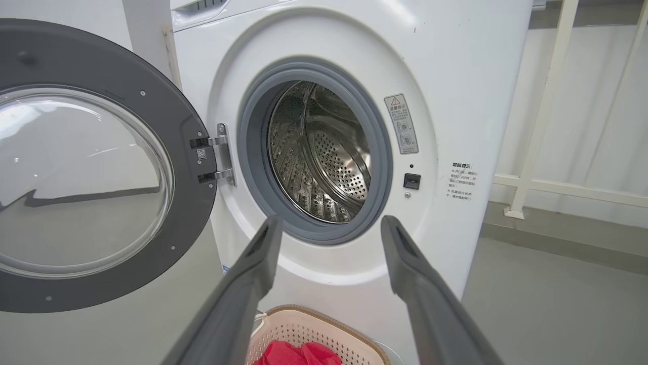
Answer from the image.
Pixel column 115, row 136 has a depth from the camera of 40.7 cm.
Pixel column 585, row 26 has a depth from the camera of 83.6 cm.
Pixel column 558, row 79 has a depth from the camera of 86.9 cm.
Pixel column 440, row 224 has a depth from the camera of 35.1 cm.
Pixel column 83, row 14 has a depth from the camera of 124.9 cm.
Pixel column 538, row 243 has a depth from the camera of 99.2 cm.
